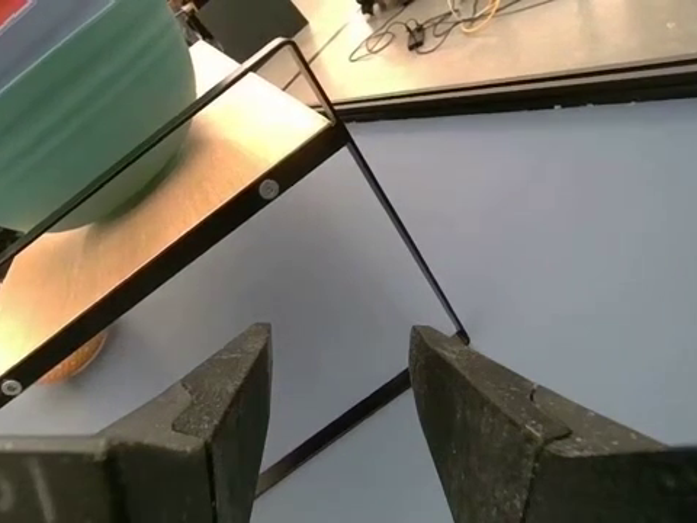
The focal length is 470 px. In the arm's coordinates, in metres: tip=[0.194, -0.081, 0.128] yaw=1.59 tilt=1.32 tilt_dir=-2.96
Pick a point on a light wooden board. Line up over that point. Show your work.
Light wooden board: at (256, 124)
Where the gripper would land: below the image
Offset right in the image: about -0.031 m
Offset up in the image: about 0.148 m
Image right, in the arm's axes = (cos(yaw), sin(yaw)) = (cos(1.59), sin(1.59)) = (-0.019, 1.000)
Image up, in the arm's axes = (-sin(yaw), cos(yaw)) = (-1.000, -0.019)
Move = offset right * image right + offset up * image up = -0.031 * (-0.019, 1.000) + 0.148 * (-1.000, -0.019) = (-0.147, -0.034) m
Goal = tip + move = (0.194, -0.081) + (-0.147, -0.034) = (0.047, -0.115) m
Distance to move = sqrt((-0.147)^2 + (-0.034)^2) = 0.151 m
Lined up to begin with (within 0.02 m)? 0.151 >= 0.02, so no
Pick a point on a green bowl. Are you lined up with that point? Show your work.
Green bowl: at (87, 102)
Where the gripper would land: below the image
Offset right in the image: about -0.074 m
Offset up in the image: about 0.113 m
Image right, in the arm's axes = (cos(yaw), sin(yaw)) = (cos(1.59), sin(1.59)) = (-0.019, 1.000)
Image up, in the arm's axes = (-sin(yaw), cos(yaw)) = (-1.000, -0.019)
Move = offset right * image right + offset up * image up = -0.074 * (-0.019, 1.000) + 0.113 * (-1.000, -0.019) = (-0.112, -0.076) m
Goal = tip + move = (0.194, -0.081) + (-0.112, -0.076) = (0.082, -0.157) m
Distance to move = sqrt((-0.112)^2 + (-0.076)^2) = 0.135 m
Lined up (within 0.02 m)? 0.135 >= 0.02, so no
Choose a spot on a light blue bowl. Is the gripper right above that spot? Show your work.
Light blue bowl: at (42, 23)
Where the gripper would land: below the image
Offset right in the image: about -0.067 m
Offset up in the image: about 0.116 m
Image right, in the arm's axes = (cos(yaw), sin(yaw)) = (cos(1.59), sin(1.59)) = (-0.019, 1.000)
Image up, in the arm's axes = (-sin(yaw), cos(yaw)) = (-1.000, -0.019)
Move = offset right * image right + offset up * image up = -0.067 * (-0.019, 1.000) + 0.116 * (-1.000, -0.019) = (-0.115, -0.069) m
Goal = tip + move = (0.194, -0.081) + (-0.115, -0.069) = (0.079, -0.150) m
Distance to move = sqrt((-0.115)^2 + (-0.069)^2) = 0.134 m
Lined up (within 0.02 m)? 0.134 >= 0.02, so no
